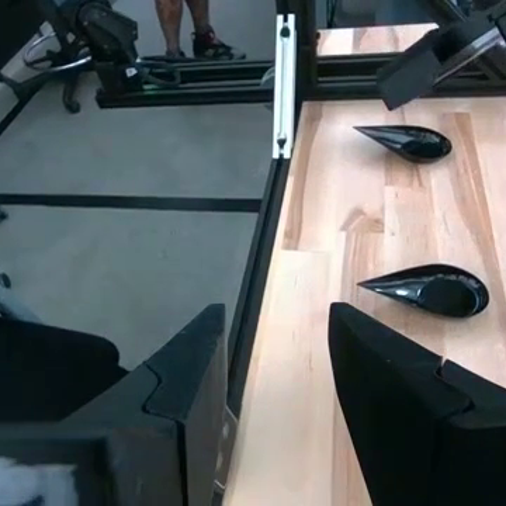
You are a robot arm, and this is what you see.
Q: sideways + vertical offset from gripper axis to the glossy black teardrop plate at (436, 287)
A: It's 13.2 cm to the right and 9.1 cm down in the gripper's frame.
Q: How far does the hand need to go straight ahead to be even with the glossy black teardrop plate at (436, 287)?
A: That'd be 21.7 cm.
